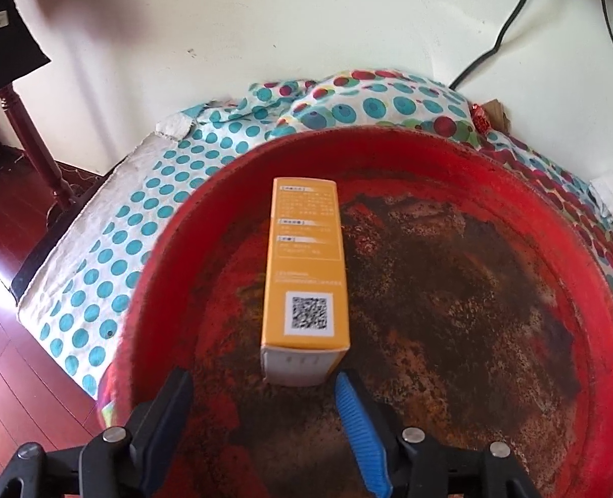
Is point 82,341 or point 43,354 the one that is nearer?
point 82,341

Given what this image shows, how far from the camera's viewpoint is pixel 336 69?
0.426m

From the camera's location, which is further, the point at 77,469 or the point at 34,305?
the point at 34,305

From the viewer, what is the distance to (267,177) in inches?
7.76

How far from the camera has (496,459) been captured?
0.057 metres

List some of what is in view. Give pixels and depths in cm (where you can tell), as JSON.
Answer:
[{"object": "big round red tray", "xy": [591, 345]}, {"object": "orange box", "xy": [306, 270], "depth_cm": 12.1}]

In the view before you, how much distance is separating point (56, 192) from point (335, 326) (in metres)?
1.000

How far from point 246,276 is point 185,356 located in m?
0.059

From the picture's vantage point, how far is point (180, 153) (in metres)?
0.499

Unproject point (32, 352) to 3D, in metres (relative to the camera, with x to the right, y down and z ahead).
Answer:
(-0.862, 0.302, 0.654)

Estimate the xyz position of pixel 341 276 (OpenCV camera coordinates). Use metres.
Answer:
(0.014, 0.010, 0.121)

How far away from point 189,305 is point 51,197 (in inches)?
56.83

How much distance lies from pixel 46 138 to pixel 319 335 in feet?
5.031

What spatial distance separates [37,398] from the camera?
1.882 feet

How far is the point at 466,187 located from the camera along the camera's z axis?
24.5cm

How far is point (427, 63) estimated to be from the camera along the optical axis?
1.171ft

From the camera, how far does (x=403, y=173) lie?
24.8cm

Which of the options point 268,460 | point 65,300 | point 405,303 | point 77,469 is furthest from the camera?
point 65,300
